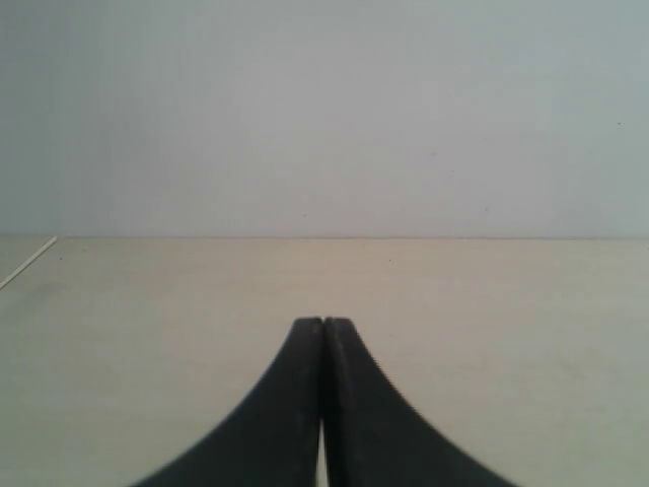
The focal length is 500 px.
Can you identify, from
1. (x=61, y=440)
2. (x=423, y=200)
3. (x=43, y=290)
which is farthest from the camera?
(x=423, y=200)

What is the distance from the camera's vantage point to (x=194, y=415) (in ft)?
1.325

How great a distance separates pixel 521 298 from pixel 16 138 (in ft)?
2.154

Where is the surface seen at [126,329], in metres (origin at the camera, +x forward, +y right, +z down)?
(0.511, -0.199, 0.110)

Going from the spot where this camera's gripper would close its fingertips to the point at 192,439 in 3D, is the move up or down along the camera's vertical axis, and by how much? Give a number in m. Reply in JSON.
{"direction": "down", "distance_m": 0.134}

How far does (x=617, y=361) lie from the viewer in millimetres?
460

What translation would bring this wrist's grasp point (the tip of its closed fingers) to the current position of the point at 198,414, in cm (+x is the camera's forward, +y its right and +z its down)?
(28.5, -10.2, 12.4)

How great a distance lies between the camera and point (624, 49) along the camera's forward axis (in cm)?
60.1

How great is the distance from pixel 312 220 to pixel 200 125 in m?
0.197

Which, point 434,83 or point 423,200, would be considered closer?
point 434,83

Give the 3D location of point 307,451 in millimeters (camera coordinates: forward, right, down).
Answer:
(66, -2, 31)

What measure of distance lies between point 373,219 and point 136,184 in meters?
0.328

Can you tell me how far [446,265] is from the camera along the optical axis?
2.072 ft

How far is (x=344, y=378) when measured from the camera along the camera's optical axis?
0.088 metres

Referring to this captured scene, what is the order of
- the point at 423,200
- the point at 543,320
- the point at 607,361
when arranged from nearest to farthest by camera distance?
the point at 607,361 < the point at 543,320 < the point at 423,200

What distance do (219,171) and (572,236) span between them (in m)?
0.498

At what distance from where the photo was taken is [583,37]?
0.595 metres

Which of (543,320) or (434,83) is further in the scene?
(434,83)

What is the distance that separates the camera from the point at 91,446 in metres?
0.376

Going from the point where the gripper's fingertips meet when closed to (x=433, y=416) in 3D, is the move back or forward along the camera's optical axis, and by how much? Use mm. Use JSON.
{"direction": "forward", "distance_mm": 280}

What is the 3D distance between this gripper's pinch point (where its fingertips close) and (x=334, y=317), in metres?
0.414

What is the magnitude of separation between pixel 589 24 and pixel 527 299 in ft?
1.079

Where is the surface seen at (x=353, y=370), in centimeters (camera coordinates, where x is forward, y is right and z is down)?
(9.0, 0.6, 2.7)

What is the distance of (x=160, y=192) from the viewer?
2.248 ft

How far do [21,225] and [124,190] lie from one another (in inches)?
6.43

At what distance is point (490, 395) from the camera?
1.381 ft

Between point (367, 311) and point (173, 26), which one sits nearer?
point (367, 311)
